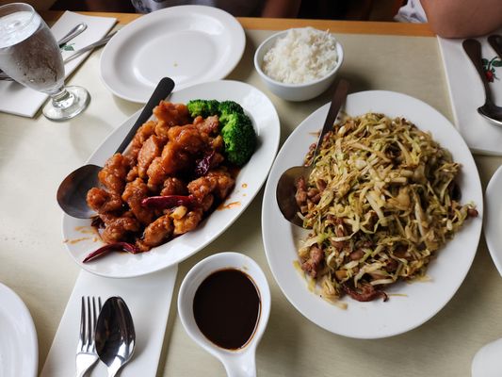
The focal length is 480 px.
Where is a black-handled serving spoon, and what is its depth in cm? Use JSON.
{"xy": [90, 172], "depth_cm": 62.1}
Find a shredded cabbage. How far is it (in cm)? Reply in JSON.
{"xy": [378, 205], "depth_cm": 49.5}
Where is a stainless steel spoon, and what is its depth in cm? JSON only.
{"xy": [304, 172], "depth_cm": 56.7}
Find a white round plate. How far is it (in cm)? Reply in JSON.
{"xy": [409, 294], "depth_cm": 46.3}
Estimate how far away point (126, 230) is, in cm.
56.0
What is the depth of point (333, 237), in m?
0.500
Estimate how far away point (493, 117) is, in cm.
57.8
